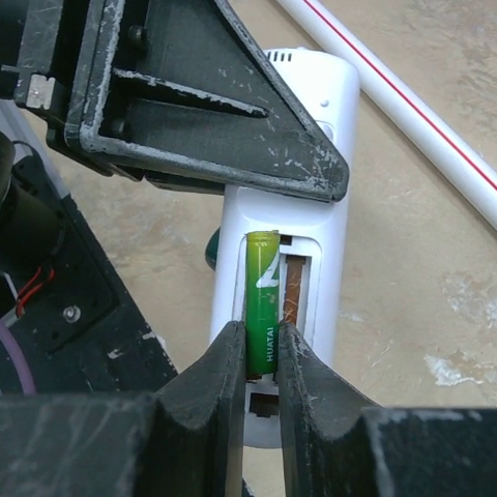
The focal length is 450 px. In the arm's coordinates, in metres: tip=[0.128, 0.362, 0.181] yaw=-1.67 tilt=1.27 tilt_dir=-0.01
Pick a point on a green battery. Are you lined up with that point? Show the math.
Green battery: at (262, 240)
Where the gripper would land if it went straight down: (334, 398)
Offset right in the picture ≈ 0.007 m (as if seen from straight overhead; perspective puts the point's pixel left of the landing spot)
Offset up in the picture ≈ 0.023 m
Picture right, in the arm's axes = (cos(yaw), sin(yaw)) = (cos(-1.67), sin(-1.67)) = (-0.099, -0.995)
Picture up, in the arm's axes = (-sin(yaw), cos(yaw)) = (0.995, -0.099)
Move = offset right × picture right + offset up × picture up = 0.007 × (-0.099, -0.995) + 0.023 × (0.995, -0.099) = (0.022, -0.009) m
Target = tip + move = (0.128, 0.362) + (0.022, -0.009) = (0.150, 0.353) m
Distance to move = √(0.022² + (-0.009)²) = 0.024 m
Lined up (within 0.02 m)? 0.024 ≥ 0.02, so no
